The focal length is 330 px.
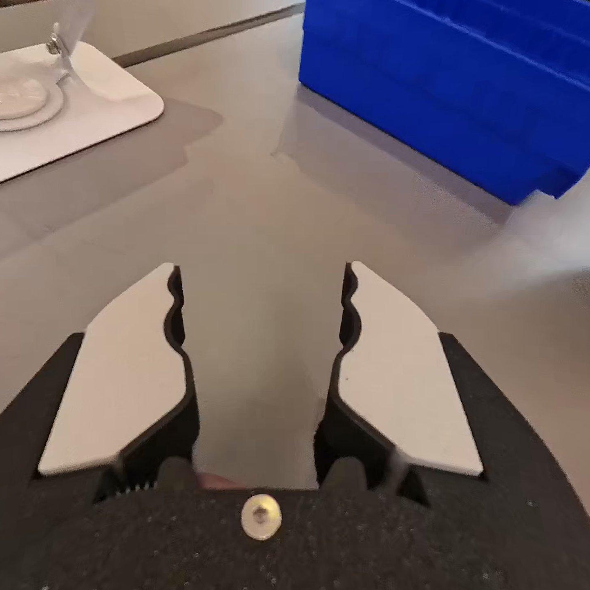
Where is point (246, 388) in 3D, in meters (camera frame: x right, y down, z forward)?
(-0.030, 0.055, 0.192)

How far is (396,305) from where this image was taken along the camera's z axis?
4.05 inches

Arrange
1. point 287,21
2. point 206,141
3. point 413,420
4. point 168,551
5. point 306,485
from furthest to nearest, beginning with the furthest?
point 287,21
point 206,141
point 306,485
point 413,420
point 168,551

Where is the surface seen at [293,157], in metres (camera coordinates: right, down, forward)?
(-0.003, -0.130, 0.308)

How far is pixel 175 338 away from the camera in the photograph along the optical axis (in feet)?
0.326

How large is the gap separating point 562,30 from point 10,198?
1.822ft

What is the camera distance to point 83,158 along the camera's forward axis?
0.840 feet

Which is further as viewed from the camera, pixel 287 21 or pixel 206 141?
pixel 287 21

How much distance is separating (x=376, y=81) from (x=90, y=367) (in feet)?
1.169

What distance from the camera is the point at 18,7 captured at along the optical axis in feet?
1.156

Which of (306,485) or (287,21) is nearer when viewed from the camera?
(306,485)

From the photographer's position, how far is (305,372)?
205 mm

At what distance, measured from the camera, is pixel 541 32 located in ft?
1.247

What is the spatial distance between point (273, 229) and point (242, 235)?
0.026 m

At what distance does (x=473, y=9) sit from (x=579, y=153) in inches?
10.20

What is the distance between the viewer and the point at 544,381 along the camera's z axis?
9.36 inches

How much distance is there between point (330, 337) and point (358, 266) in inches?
4.17

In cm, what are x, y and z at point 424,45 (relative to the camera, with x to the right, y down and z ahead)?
(10.5, -20.6, 27.8)

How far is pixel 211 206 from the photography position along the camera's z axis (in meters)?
0.258

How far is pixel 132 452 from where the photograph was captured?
0.196 ft

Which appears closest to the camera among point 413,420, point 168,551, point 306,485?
point 168,551

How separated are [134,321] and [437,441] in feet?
0.259

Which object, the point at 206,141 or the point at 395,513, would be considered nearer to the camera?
the point at 395,513
